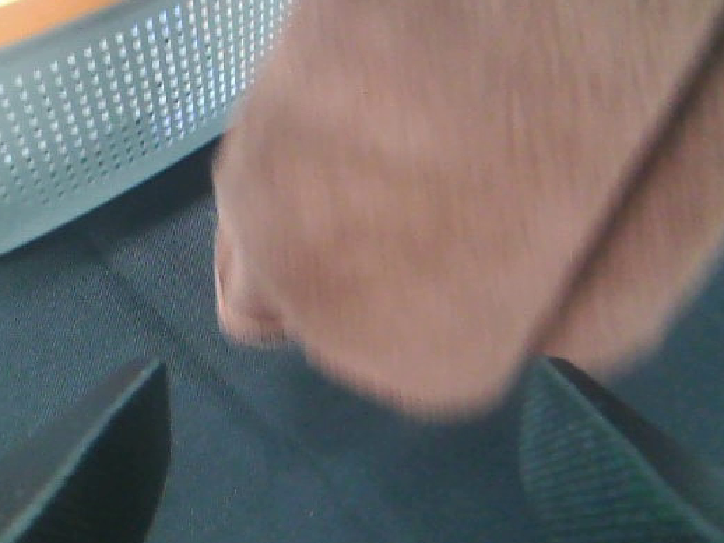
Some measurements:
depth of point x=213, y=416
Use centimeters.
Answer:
From where the picture was taken, point x=213, y=416 is about 42.0 cm away.
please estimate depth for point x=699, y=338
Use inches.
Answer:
In camera coordinates, point x=699, y=338 has a depth of 19.1 in.
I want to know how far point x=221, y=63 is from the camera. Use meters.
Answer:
From the lens, point x=221, y=63 is about 0.477 m away.
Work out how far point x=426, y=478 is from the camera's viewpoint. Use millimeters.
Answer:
Along the camera's viewing axis, point x=426, y=478 is 415 mm out.
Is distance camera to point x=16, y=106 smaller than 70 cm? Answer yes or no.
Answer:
Yes
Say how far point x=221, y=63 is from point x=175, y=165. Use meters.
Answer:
Point x=221, y=63 and point x=175, y=165 sit about 0.089 m from each other.
